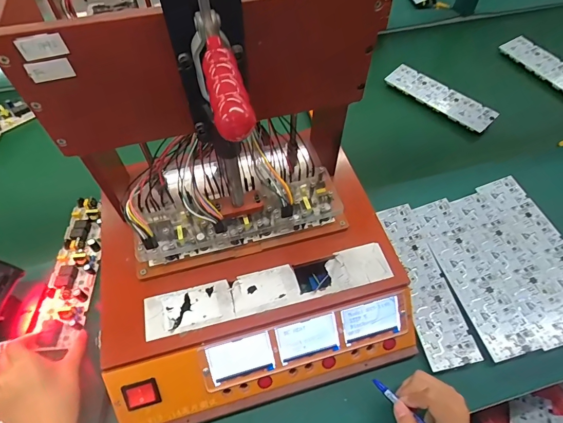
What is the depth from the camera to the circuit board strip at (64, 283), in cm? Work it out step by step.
Opposite edges: (99, 202), (42, 350)
True size across the line of sight ≈ 23.6 cm
Size in the image = √((99 − 42)² + (350 − 202)²) = 159 px
Focal length ≈ 350 px
Distance from the camera = focal length × true size / size in the image = 350 × 23.6 / 159 = 51.9 cm
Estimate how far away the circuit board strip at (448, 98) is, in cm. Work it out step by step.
Opposite edges: (390, 73), (490, 124)
True size across the line of sight ≈ 23.7 cm
Size in the image = √((490 − 390)² + (124 − 73)²) = 112 px
Distance from the camera = focal length × true size / size in the image = 350 × 23.7 / 112 = 74.1 cm
